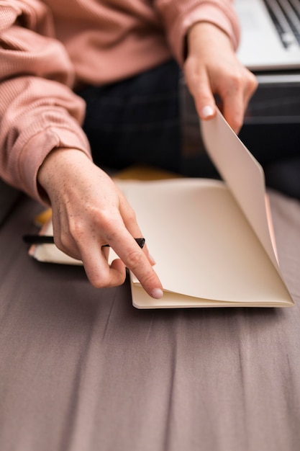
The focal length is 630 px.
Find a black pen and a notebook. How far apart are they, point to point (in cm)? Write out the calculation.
Black pen: at (50, 240), depth: about 65.3 cm
Notebook: at (205, 232), depth: about 65.6 cm
Difference in the image plane: about 16.1 cm
Depth difference = 65.6 - 65.3 = 0.3 cm
Straight-line distance = sqrt(difference in the image plane^2 + depth difference^2) = sqrt(16.1^2 + 0.3^2) = 16.1 cm
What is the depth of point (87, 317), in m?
0.596
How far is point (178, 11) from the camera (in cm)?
79.0
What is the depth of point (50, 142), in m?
0.620
